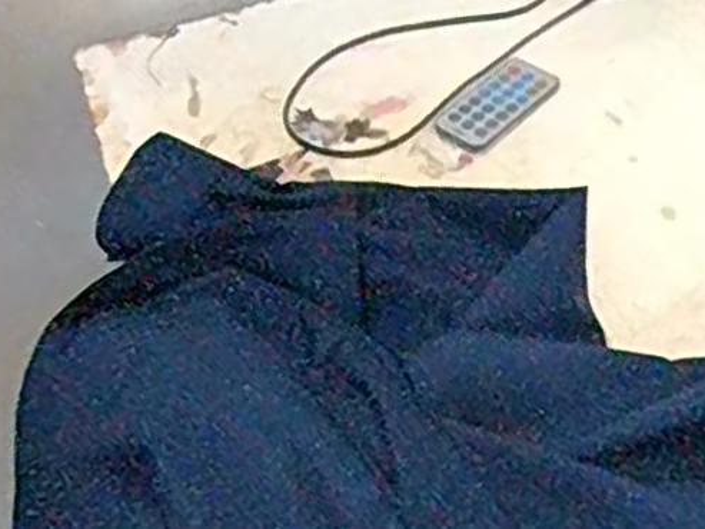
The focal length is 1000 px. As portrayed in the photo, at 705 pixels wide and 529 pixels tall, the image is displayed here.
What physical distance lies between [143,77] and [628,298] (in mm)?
360

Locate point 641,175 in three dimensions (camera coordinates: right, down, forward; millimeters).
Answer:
(172, -53, 586)

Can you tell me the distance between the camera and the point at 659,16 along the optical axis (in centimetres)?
67.5

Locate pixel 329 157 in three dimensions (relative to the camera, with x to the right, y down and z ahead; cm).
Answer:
(-1.4, -6.6, 61.6)

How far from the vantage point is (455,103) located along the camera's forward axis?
62.9cm

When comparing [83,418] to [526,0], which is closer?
[83,418]

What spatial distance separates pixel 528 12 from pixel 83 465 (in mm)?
433

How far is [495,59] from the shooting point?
655 millimetres

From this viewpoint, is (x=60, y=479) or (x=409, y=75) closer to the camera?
(x=60, y=479)

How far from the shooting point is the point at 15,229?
0.880 m

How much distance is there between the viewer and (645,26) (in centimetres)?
67.1

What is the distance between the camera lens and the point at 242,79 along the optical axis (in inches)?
26.15

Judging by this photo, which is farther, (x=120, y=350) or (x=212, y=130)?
(x=212, y=130)

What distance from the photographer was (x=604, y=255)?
0.541 m

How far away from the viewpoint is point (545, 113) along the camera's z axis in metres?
0.623

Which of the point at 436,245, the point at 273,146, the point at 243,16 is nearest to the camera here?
the point at 436,245

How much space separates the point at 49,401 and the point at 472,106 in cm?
32.1

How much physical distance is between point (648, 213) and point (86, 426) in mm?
328

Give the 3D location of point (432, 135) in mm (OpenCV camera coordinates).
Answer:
(50, -81, 618)

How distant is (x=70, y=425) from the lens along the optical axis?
0.434 metres

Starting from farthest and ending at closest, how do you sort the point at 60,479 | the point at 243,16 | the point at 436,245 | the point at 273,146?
the point at 243,16 > the point at 273,146 > the point at 436,245 > the point at 60,479

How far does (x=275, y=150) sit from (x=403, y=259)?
0.546 ft

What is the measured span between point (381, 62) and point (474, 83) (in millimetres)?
66
